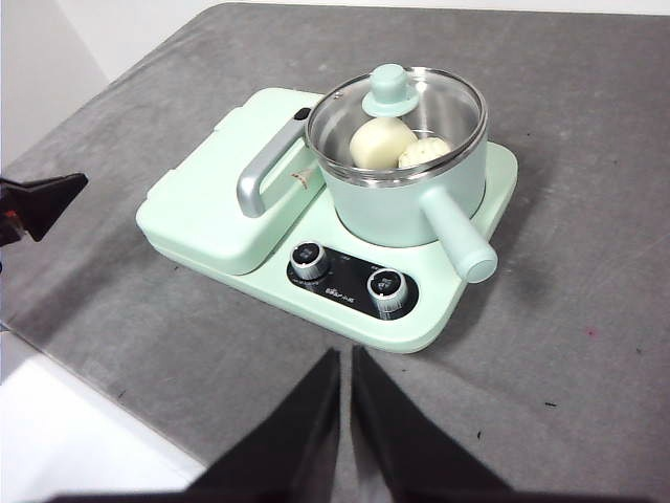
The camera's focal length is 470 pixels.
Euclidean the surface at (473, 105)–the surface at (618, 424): 27.9 cm.
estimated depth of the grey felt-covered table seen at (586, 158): 52.9 cm.
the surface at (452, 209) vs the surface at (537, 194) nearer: The surface at (452, 209).
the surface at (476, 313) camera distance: 44.3 cm.
